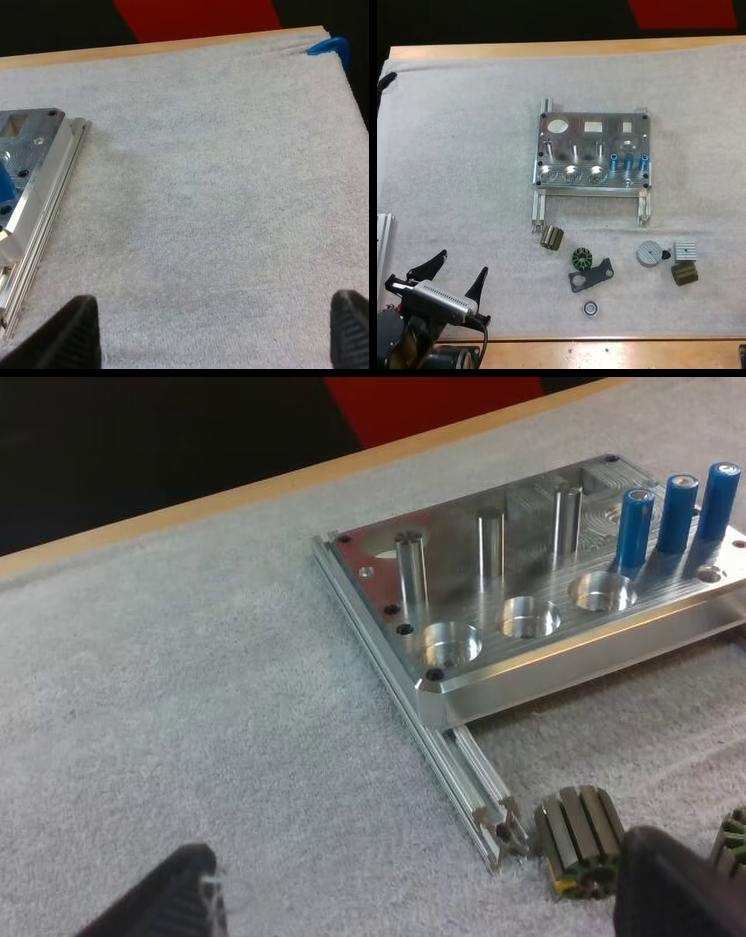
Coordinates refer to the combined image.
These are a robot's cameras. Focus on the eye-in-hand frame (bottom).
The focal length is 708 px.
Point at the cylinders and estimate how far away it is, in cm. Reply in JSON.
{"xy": [676, 511], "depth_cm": 43.7}
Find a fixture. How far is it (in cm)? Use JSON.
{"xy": [525, 628], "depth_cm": 42.6}
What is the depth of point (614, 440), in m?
0.702
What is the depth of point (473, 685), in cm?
39.8
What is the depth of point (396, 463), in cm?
71.9
